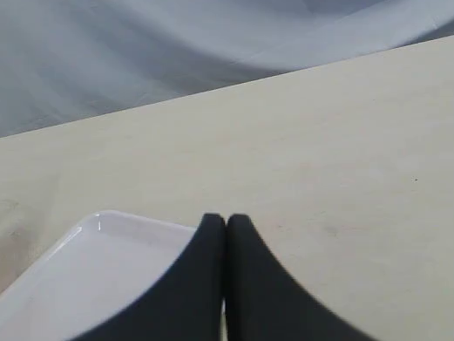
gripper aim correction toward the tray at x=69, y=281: 12.9 centimeters left, then 18.2 centimeters down.
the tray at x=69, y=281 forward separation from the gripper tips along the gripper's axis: 21.9 centimeters.
